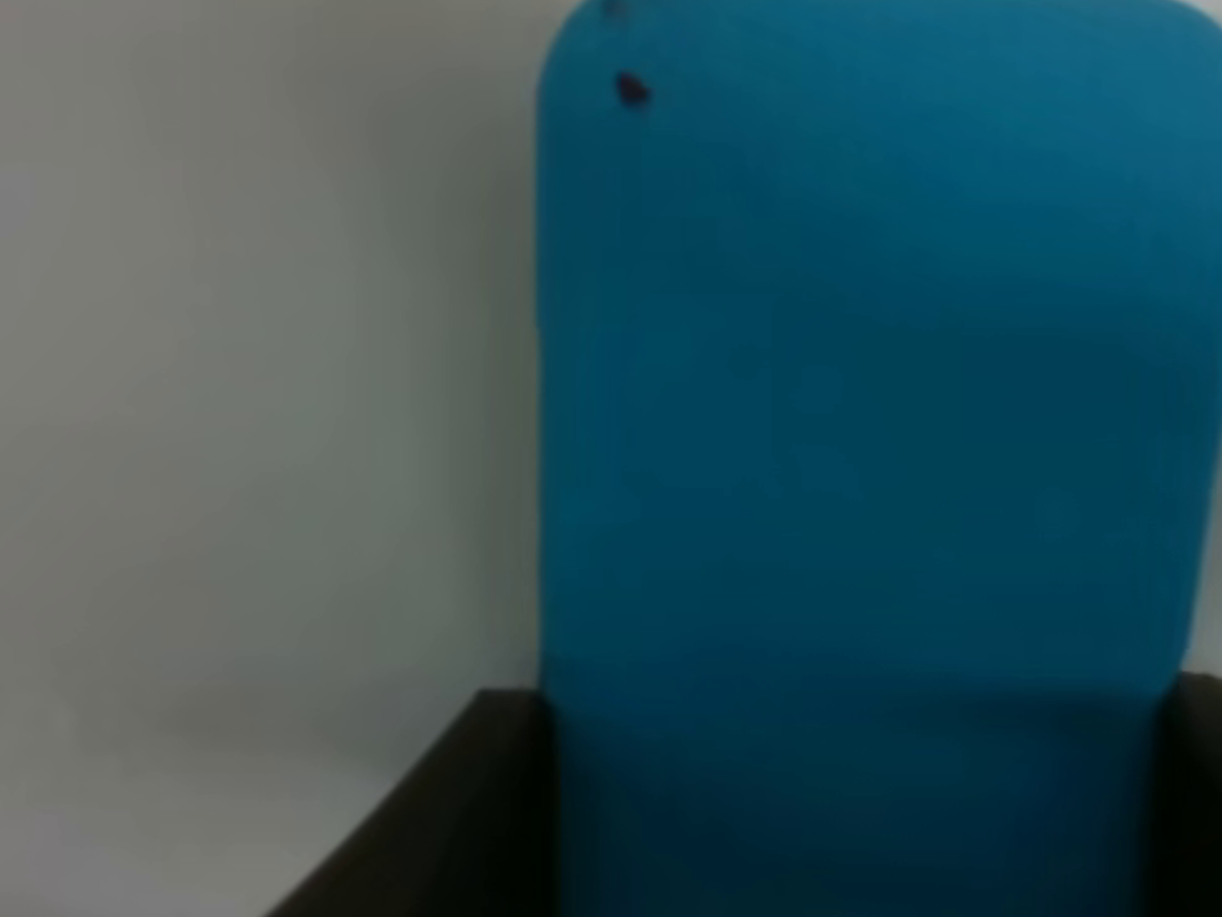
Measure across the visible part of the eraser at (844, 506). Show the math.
Actual size ≈ 4.8 cm
Opposite edges: (542, 506), (1210, 506)
Apparent size = 1210 − 542 = 668 px
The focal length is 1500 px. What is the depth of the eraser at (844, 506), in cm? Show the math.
Distance from the camera = focal length × actual size ÷ apparent size = 1500 × 4.8 ÷ 668 = 10.8 cm
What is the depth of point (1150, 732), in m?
0.114
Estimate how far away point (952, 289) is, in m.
0.104
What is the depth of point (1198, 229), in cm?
10.3
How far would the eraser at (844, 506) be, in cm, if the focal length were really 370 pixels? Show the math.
Distance from the camera = focal length × actual size ÷ apparent size = 370 × 4.8 ÷ 668 = 2.7 cm
